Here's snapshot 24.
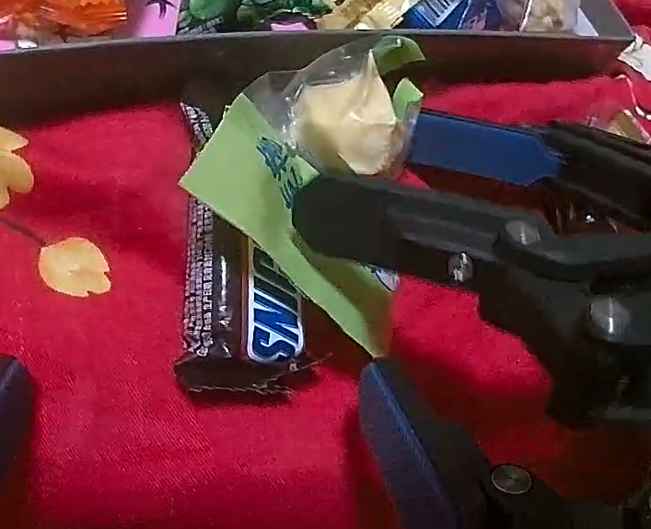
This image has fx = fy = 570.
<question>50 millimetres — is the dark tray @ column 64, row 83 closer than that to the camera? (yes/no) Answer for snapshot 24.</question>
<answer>No</answer>
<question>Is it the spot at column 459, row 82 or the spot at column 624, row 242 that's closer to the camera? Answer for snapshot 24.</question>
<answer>The spot at column 624, row 242</answer>
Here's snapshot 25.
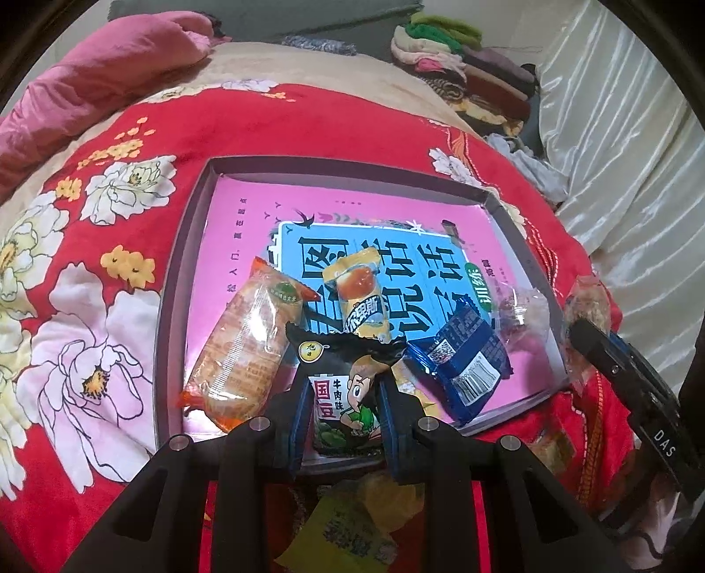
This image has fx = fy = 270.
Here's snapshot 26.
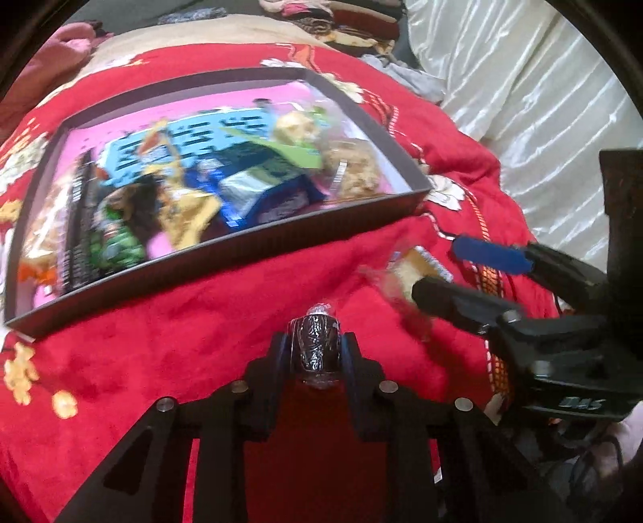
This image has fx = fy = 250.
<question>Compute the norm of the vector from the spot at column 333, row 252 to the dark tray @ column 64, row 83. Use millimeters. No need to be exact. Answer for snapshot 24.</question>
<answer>77 millimetres</answer>
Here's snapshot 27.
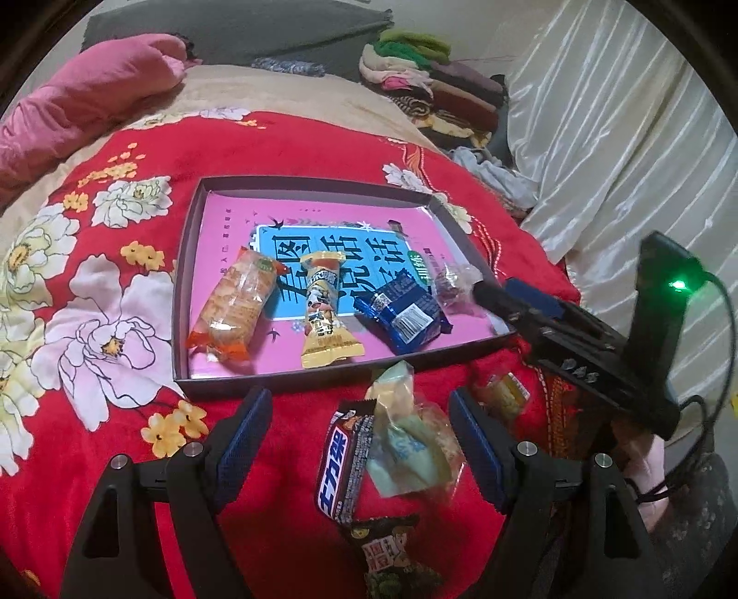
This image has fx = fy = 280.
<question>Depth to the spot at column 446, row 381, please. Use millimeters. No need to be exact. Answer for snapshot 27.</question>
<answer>220 millimetres</answer>
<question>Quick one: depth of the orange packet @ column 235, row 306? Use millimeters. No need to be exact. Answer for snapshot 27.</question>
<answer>176 millimetres</answer>
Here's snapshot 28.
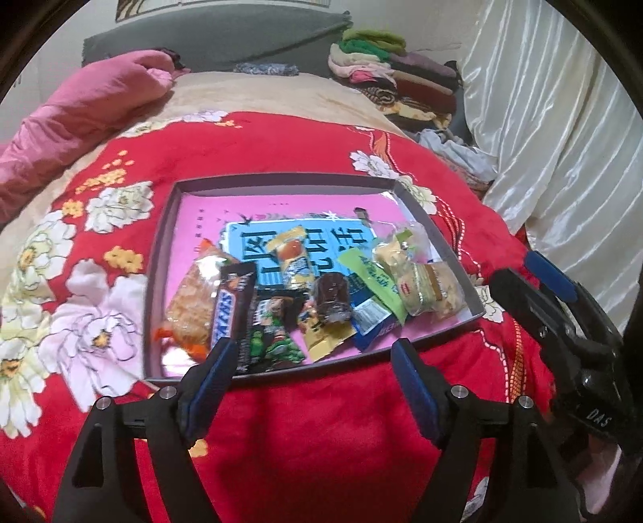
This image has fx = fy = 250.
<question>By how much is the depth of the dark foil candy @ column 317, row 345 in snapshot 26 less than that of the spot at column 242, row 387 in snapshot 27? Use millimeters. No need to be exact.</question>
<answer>40 millimetres</answer>
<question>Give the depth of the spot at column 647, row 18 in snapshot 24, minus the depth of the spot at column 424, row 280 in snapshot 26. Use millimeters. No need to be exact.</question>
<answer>243 millimetres</answer>
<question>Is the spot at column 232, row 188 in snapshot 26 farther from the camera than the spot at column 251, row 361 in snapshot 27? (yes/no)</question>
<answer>No</answer>
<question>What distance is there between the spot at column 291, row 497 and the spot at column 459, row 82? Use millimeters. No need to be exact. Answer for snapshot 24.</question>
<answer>154 millimetres</answer>
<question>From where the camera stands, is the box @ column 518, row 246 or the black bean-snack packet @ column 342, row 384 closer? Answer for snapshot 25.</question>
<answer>The black bean-snack packet</answer>
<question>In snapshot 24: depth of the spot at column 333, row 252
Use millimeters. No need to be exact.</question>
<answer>122 millimetres</answer>
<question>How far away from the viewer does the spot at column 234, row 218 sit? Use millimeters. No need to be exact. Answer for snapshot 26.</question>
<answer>123 millimetres</answer>
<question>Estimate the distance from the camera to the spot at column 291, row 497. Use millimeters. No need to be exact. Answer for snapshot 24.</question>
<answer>131 millimetres</answer>
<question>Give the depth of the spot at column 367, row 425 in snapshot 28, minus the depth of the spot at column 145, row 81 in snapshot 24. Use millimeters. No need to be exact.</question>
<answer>26 millimetres</answer>
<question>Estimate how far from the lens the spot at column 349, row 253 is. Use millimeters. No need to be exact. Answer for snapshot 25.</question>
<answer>203 millimetres</answer>
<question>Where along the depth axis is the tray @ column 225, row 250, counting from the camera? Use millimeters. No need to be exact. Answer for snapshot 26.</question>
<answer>109 millimetres</answer>
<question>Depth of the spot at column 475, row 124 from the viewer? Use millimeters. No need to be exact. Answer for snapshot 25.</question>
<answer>1205 millimetres</answer>
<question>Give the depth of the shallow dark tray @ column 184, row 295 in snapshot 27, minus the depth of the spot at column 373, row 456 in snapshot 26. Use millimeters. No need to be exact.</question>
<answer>74 millimetres</answer>
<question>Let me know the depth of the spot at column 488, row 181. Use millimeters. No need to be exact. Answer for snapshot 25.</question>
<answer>378 millimetres</answer>
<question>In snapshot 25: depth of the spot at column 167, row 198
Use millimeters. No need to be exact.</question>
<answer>179 millimetres</answer>
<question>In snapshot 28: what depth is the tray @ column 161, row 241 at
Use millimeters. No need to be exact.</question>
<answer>199 millimetres</answer>
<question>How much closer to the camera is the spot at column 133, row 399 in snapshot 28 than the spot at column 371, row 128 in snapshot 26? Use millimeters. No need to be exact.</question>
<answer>75 millimetres</answer>
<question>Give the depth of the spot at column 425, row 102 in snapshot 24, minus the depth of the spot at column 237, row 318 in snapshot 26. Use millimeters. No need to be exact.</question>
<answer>75 millimetres</answer>
